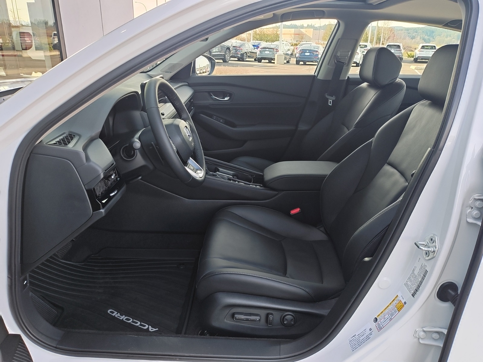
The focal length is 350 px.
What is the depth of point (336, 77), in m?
1.972
